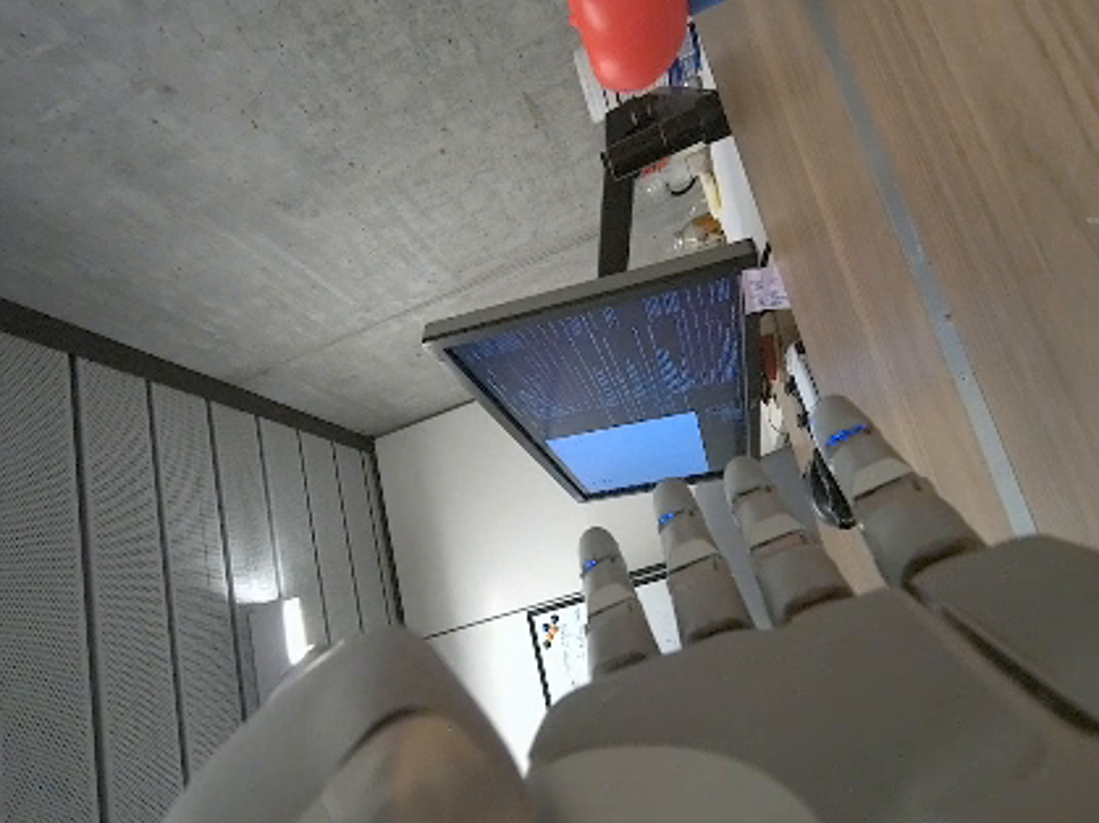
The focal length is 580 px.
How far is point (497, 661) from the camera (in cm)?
235.3
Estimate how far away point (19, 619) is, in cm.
121.0
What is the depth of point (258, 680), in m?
1.73
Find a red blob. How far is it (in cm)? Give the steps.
Position in the image: (612, 24)
Opposite edges: (583, 38), (683, 38)
Size in the image = 683 - 583 = 100 px
True size: about 4.4 cm
Distance = focal length * true size / size in the image = 580 * 4.4 / 100 = 25.5 cm
